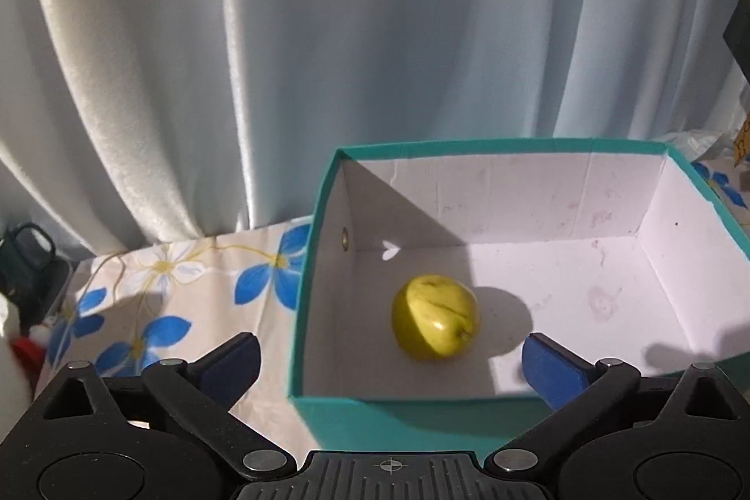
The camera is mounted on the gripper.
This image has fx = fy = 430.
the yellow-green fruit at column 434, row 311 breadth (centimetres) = 5.7
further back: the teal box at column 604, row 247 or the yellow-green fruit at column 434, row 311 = teal box
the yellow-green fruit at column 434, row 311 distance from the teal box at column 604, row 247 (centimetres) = 20.5
